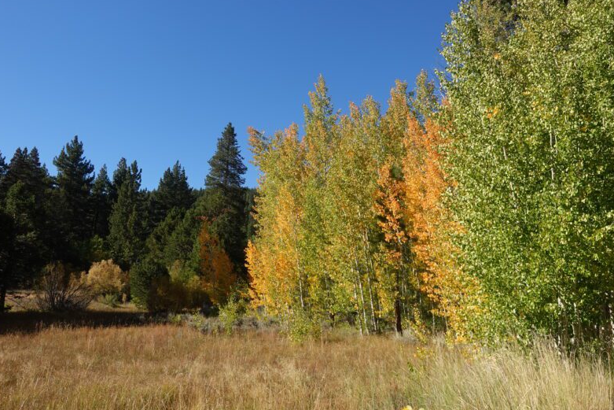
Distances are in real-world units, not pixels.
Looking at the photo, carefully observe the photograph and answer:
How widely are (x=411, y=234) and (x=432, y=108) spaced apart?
10749mm

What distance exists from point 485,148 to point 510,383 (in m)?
4.51

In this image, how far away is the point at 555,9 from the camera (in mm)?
11278

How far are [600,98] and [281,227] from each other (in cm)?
1678

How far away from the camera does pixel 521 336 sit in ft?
24.9

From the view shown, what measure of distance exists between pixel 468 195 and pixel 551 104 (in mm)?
2548

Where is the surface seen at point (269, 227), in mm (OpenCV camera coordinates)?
(-2530, 1575, 28249)

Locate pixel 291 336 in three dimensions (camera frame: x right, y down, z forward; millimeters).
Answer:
(-589, 5316, 16476)

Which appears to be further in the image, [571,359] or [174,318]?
[174,318]

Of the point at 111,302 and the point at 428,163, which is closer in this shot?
the point at 428,163

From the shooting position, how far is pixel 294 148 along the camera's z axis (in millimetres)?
28819

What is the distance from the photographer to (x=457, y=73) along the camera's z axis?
37.2 ft

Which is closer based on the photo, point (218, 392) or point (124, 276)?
point (218, 392)

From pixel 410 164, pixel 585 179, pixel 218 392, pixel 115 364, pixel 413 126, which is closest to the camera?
pixel 585 179

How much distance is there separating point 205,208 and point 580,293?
144 feet

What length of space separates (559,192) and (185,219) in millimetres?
41630

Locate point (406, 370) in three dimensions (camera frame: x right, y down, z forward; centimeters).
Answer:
(222, 364, 874)

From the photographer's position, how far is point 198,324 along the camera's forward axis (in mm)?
21592

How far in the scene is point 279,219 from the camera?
2263 cm

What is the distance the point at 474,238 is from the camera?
760cm

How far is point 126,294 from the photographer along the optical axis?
141 ft

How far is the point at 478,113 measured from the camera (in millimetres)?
8966

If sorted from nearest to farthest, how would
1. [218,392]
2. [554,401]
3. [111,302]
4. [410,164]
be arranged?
1. [554,401]
2. [218,392]
3. [410,164]
4. [111,302]
